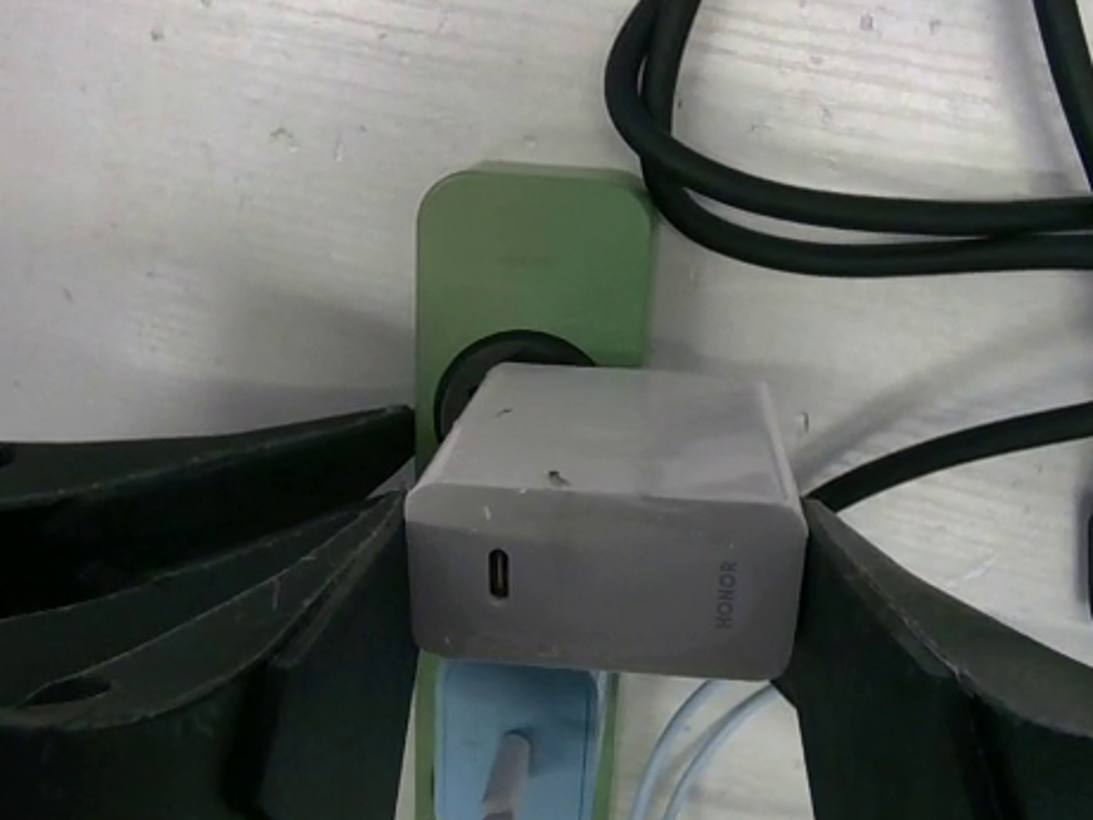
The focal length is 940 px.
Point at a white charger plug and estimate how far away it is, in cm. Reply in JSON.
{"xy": [603, 515], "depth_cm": 12.5}
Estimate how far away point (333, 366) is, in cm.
21.6
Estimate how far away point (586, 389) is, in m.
0.167
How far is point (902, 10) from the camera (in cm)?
18.6
